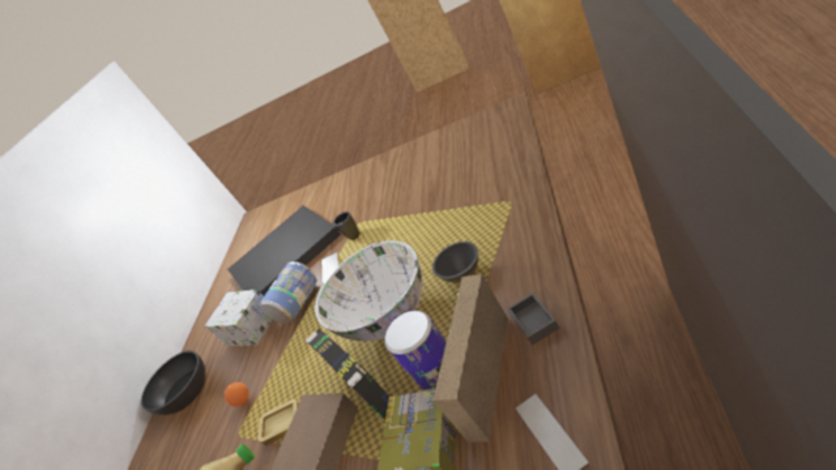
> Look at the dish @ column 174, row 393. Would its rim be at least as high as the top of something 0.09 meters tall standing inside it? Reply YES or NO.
NO
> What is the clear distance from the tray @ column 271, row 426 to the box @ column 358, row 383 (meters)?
0.08 meters
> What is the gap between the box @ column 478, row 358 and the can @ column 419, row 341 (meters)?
0.03 meters
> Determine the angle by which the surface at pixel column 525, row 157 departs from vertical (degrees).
90 deg
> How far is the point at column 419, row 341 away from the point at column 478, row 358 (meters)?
0.08 meters
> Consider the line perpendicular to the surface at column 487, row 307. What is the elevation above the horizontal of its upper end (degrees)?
0 deg
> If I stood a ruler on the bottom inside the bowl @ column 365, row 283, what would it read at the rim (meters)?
0.10 meters
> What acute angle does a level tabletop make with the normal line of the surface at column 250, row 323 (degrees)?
0 deg
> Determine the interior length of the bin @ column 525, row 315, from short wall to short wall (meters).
0.06 meters
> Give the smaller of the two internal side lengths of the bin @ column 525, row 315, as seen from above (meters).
0.04 meters
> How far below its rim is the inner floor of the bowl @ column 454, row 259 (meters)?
0.04 meters
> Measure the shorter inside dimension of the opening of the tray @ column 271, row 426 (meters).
0.04 meters
